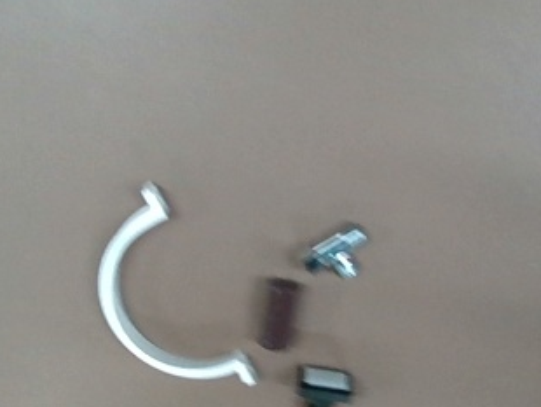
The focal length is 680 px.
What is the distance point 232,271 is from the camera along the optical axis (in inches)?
24.30

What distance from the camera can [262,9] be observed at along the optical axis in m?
0.571

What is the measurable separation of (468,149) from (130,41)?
30.1 centimetres

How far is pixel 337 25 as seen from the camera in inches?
22.49

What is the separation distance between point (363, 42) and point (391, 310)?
24.0cm

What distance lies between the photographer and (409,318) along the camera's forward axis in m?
0.622

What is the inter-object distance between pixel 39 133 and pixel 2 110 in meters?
0.034

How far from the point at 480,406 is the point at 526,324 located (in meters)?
0.094

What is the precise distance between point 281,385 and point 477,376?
19.0 centimetres

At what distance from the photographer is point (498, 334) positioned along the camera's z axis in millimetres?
624

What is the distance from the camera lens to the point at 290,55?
22.73 inches

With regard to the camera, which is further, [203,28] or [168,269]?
[168,269]

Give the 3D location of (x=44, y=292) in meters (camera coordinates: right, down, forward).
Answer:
(-0.204, 0.082, 0.626)

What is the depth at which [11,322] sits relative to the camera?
63.2 cm

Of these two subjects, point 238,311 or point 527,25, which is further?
point 238,311

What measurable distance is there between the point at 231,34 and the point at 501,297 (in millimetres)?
339

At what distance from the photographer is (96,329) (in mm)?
632

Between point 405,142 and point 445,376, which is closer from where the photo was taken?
point 405,142

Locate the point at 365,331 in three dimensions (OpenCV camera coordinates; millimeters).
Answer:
(90, 120, 626)

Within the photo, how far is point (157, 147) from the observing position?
59.6cm

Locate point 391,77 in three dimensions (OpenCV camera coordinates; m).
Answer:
(0.104, -0.106, 0.578)
